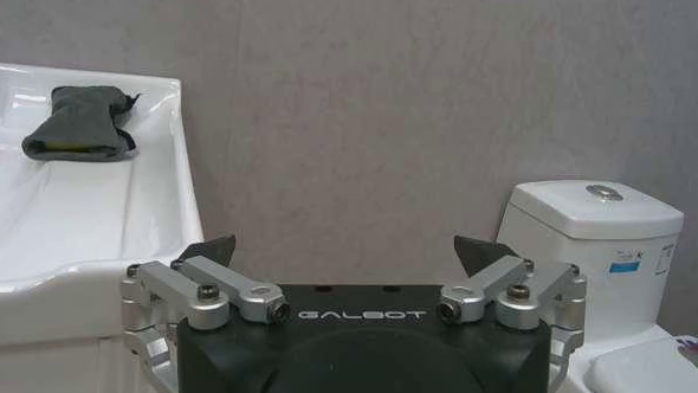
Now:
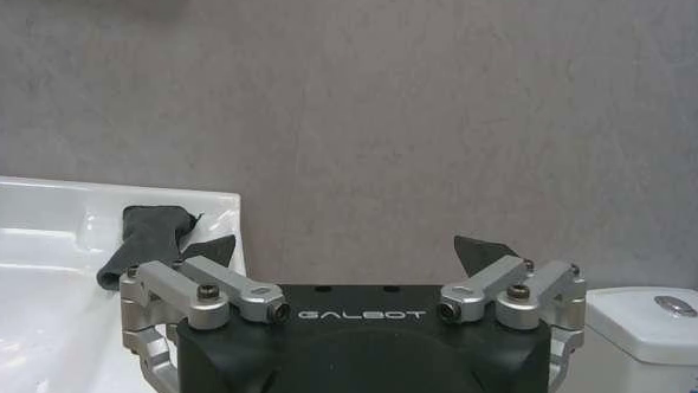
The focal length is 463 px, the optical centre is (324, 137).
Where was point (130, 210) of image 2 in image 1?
[60, 89]
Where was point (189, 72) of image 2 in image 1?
out of view
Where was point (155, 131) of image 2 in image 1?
[83, 9]
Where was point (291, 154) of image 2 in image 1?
[233, 38]
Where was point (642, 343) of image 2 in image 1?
[573, 222]
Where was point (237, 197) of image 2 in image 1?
[177, 82]
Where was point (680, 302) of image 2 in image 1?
[609, 189]
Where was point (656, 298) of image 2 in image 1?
[587, 187]
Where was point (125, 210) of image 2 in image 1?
[54, 90]
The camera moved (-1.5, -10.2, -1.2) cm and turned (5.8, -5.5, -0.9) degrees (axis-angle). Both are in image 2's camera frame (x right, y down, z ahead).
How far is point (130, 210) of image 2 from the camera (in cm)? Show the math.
Same point in image 1: (60, 89)
Lens distortion: small
Corrected for the turn = (60, 89) rotated by (-5.8, 5.5, 0.9) degrees = (118, 134)
Shift in y = 134 − 210 = -76 px
Pixels from centre = 134 − 137 = -3 px
Depth = (focal length × move down − pixels from centre × move ahead) / shift = (463 × (-10.2) − (-3) × (-1.2)) / (-76) = (-4722.6 − 3.6) / (-76) = -4726.2 / (-76) = 62.2 cm
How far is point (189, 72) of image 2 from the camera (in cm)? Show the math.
Same point in image 1: out of view, so can't triangulate
Estimated depth ≈ 65.2 cm
